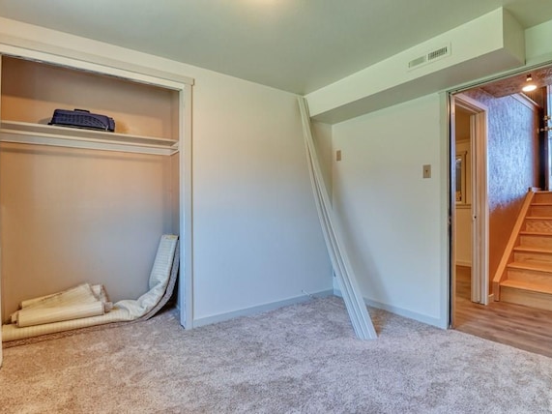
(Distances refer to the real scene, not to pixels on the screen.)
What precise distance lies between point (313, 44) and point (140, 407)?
8.87 feet

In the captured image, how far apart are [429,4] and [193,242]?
99.7 inches

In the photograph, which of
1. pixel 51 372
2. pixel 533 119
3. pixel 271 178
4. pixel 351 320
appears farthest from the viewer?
pixel 533 119

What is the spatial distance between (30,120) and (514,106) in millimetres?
5767

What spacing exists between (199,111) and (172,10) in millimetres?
1004

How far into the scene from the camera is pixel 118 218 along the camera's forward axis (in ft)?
11.4

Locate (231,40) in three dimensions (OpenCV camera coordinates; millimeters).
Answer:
(-340, -1278, 2559)

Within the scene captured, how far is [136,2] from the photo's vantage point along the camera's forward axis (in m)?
2.08

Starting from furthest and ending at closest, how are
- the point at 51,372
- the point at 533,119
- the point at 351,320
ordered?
the point at 533,119 → the point at 351,320 → the point at 51,372

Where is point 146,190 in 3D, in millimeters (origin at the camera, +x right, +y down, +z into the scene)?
(-1405, -183, 3630)

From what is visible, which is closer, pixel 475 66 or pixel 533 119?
pixel 475 66

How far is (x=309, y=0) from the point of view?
207cm

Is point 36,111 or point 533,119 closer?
point 36,111

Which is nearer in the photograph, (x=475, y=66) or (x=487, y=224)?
(x=475, y=66)

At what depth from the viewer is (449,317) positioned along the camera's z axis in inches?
116

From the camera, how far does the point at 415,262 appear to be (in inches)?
127

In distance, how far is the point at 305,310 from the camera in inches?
136

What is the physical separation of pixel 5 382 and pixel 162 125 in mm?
2654

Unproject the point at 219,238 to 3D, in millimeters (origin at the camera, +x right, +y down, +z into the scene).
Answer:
(-539, 303, 3211)

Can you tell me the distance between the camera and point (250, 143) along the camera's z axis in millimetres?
3418

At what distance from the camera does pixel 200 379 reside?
6.87 ft

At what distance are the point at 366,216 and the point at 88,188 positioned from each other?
2906 mm

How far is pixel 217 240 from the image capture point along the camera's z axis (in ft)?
10.5
